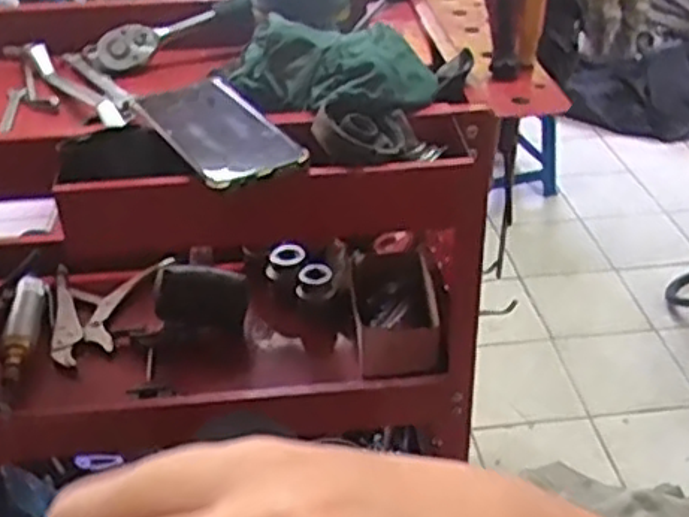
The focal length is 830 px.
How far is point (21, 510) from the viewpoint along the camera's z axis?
3.222 ft

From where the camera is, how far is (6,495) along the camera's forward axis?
0.994 metres

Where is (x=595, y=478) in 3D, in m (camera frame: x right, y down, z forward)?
(0.372, 0.326, 1.217)

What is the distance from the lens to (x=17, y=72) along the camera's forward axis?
2.765ft

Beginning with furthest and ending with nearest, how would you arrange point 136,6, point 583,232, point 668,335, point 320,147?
point 583,232, point 668,335, point 136,6, point 320,147

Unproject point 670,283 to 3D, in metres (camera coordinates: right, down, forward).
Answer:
(0.604, 0.046, 1.536)

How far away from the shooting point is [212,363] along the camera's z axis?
91.5 centimetres

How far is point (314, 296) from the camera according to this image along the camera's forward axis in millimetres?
959

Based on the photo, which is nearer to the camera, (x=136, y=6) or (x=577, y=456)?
(x=136, y=6)

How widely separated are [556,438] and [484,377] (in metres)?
0.147

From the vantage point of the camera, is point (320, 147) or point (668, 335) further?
point (668, 335)

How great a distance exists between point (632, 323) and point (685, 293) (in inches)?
4.67

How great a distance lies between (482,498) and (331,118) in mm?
428

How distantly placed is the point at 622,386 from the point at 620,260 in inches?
19.19

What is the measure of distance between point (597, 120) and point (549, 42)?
21.57 inches

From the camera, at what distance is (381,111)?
24.44 inches

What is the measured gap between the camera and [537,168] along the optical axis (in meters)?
1.755

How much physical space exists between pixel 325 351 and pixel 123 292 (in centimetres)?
25.9

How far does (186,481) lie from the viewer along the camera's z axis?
0.189 m

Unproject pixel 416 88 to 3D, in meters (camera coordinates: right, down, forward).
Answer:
(0.055, -0.130, 0.642)

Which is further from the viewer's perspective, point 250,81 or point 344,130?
point 250,81

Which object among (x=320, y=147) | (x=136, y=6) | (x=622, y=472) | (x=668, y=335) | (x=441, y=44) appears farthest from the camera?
(x=668, y=335)

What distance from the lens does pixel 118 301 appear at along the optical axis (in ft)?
3.285
